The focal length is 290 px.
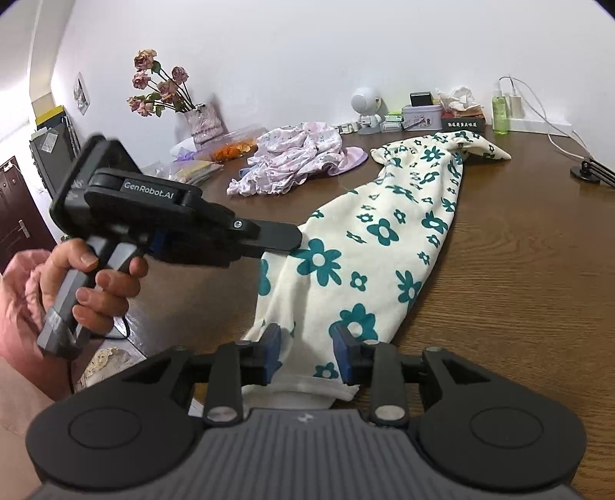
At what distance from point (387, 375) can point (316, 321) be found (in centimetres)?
8.4

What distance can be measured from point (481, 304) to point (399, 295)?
75 mm

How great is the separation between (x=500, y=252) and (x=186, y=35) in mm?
1307

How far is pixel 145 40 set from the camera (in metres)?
0.95

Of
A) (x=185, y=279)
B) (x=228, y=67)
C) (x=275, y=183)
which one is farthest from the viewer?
(x=228, y=67)

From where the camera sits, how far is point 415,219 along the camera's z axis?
238mm

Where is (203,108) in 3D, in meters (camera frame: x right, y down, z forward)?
(-0.409, -0.600, 0.958)

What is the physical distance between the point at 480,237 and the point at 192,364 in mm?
275

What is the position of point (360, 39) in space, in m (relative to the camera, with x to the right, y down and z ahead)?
(0.144, -0.608, 0.604)

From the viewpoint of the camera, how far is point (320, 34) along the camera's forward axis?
2.116 ft

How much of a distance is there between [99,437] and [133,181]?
5.59 inches

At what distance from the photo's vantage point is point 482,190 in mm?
322

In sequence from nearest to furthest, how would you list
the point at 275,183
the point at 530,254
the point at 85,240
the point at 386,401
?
the point at 386,401, the point at 85,240, the point at 530,254, the point at 275,183

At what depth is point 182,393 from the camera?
0.07 meters

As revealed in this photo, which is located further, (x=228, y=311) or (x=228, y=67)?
(x=228, y=67)

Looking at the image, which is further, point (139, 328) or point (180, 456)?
point (139, 328)

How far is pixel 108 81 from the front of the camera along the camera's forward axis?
1319 millimetres

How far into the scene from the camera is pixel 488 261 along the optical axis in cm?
22.3

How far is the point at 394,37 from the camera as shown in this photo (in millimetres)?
554

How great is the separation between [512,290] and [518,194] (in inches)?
7.28

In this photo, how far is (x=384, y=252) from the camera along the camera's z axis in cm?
19.6

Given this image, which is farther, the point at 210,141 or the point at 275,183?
the point at 210,141

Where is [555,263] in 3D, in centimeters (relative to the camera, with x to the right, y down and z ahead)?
(22.5, 0.1, 18.9)
